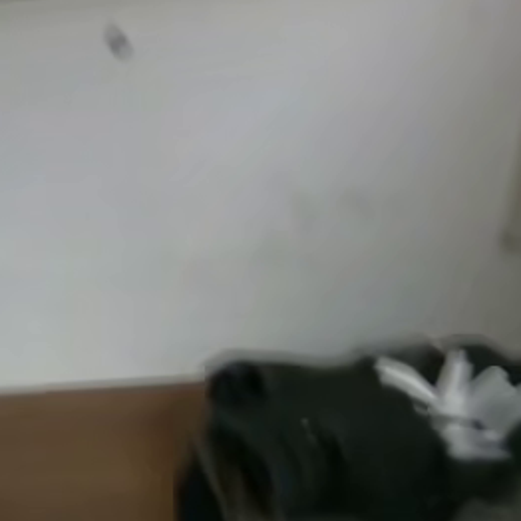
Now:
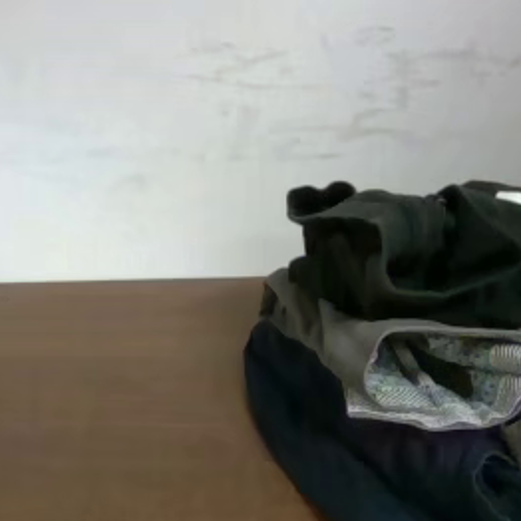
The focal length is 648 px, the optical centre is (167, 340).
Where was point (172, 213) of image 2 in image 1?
[102, 330]
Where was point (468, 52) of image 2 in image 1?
[360, 191]
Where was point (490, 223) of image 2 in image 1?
[361, 471]
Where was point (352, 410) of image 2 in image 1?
out of view
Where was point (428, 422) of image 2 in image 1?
out of view
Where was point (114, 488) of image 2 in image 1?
out of view
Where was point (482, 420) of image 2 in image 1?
out of view
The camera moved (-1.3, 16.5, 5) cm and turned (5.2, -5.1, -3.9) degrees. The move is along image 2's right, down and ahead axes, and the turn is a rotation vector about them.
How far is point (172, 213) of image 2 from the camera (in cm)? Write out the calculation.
In image 1: (102, 330)
Lens distortion: small
Corrected for the turn = (102, 330) rotated by (-5.2, 5.1, 3.9) degrees = (159, 386)
Shift in y = 386 − 213 = 173 px
Pixels from centre = 386 − 340 = 46 px
Depth = (focal length × move down − pixels from centre × move ahead) / shift = (648 × 16.5 − 46 × 5) / 173 = (10692 − 230) / 173 = 10462 / 173 = 60.5 cm
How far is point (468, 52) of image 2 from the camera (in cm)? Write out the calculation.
In image 1: (360, 191)
Lens distortion: small
Corrected for the turn = (360, 191) rotated by (-5.2, 5.1, 3.9) degrees = (429, 264)
Shift in y = 264 − 52 = 212 px
Pixels from centre = 264 − 340 = -76 px
Depth = (focal length × move down − pixels from centre × move ahead) / shift = (648 × 16.5 − (-76) × 5) / 212 = (10692 − (-380)) / 212 = 11072 / 212 = 52.2 cm
